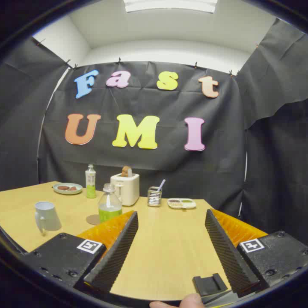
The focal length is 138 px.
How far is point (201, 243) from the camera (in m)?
0.320
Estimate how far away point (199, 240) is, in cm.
34.3
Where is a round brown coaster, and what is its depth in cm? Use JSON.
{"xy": [91, 220], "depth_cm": 40.4}
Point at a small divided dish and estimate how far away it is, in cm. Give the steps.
Location: (182, 203)
Endpoints: (167, 203), (196, 203)
Size in the image = 196 - 167 = 29 px
Actual size ≈ 15.8 cm
Distance = focal length * actual size / size in the image = 138 * 15.8 / 29 = 75.2 cm
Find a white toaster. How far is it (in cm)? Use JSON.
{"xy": [126, 188], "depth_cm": 66.0}
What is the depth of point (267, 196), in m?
0.662
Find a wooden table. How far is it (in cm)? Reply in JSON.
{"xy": [160, 252], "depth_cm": 27.1}
